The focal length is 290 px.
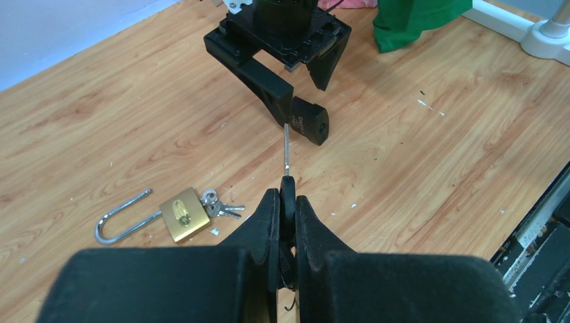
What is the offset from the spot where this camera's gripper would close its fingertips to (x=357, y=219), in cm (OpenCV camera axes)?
(7.8, 4.5, 18.4)

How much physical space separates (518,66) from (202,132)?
48.4 cm

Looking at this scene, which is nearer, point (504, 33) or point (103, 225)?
point (103, 225)

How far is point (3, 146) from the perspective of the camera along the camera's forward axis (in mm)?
441

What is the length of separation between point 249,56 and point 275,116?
0.245 feet

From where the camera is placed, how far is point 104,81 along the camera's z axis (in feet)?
1.64

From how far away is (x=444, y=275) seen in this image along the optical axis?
3.3 centimetres

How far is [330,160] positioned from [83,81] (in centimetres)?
45.8

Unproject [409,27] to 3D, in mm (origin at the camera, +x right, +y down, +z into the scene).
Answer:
(142, -163, 342)

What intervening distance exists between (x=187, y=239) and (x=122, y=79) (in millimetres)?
332

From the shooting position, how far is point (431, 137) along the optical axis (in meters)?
0.38

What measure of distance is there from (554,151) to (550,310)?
194 millimetres

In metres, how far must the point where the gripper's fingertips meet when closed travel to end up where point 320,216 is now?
0.20

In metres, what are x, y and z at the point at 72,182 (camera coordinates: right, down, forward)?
(-0.301, 0.024, 0.396)

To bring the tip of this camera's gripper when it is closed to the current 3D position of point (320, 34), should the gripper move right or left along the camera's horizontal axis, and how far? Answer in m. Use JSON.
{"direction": "right", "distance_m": 0.030}

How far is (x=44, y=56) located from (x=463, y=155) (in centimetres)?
72.6

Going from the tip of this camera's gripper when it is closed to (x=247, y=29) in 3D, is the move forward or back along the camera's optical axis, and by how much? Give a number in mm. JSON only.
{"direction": "forward", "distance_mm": 118}

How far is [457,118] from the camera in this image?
0.39m

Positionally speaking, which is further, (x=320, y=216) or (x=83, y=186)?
(x=83, y=186)

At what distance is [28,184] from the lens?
40.0 cm

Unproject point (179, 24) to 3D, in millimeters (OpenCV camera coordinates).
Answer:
(-218, -276, 569)

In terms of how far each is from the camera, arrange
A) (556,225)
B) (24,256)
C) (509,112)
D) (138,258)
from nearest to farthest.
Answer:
(138,258), (556,225), (24,256), (509,112)

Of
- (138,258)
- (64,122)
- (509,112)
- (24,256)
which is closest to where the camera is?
(138,258)

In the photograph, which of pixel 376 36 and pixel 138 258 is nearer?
pixel 138 258

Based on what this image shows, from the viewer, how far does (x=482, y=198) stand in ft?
1.09

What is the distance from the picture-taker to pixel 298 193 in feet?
1.17

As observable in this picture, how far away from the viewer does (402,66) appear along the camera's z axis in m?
0.46
